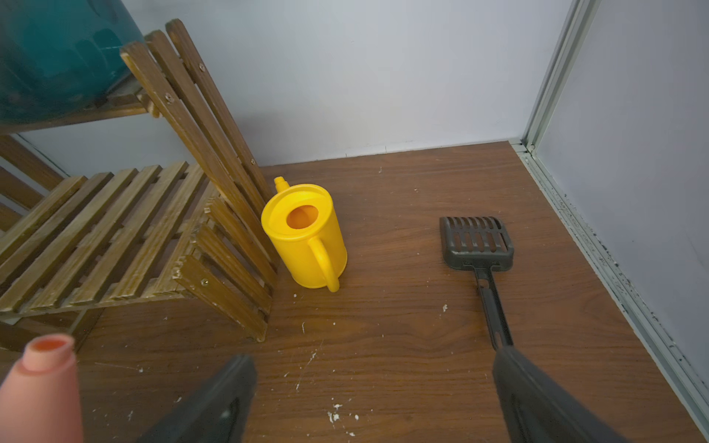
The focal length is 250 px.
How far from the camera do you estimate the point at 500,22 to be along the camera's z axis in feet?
1.455

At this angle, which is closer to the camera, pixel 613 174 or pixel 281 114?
pixel 613 174

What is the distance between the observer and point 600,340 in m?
0.296

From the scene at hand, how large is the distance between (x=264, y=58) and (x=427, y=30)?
0.301 metres

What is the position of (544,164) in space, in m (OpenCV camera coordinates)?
(0.402, -0.125, 0.563)

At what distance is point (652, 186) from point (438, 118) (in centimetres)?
36.0

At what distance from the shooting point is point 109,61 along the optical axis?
0.213 meters

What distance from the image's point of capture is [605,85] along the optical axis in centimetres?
40.7

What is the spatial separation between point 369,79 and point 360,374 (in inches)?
18.88

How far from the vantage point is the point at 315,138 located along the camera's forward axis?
578 mm

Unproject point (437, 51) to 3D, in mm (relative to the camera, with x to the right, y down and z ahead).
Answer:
(134, -301, 468)

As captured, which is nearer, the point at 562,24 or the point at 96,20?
the point at 96,20

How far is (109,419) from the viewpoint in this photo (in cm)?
30.7

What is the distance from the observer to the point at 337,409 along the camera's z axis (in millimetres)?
284

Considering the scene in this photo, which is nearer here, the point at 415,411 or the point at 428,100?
the point at 415,411

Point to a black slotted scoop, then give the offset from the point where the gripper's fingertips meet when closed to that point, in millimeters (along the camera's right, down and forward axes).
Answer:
(478, 241), offset (160, -26, 262)

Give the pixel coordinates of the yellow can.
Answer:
(304, 233)

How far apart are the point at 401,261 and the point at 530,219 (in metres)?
0.227

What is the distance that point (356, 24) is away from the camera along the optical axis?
0.431 metres
